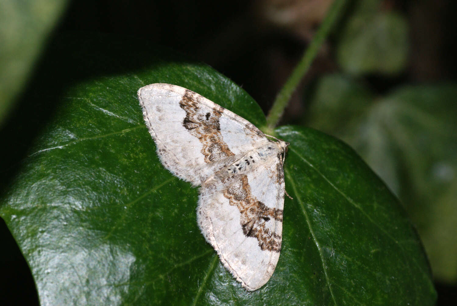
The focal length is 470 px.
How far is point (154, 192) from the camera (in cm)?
3.8
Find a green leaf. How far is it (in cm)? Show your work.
Pixel: (374, 44)
Opposite edges: (337, 56), (407, 32)
Size in the image = √((407 - 337)² + (56 - 32)²) = 74 px
Real size ≈ 1.2 cm
Depth = focal length · real size / size in the image = 470 · 1.2 / 74 = 7.6 cm
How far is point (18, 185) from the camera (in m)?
0.035
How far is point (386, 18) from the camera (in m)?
0.076
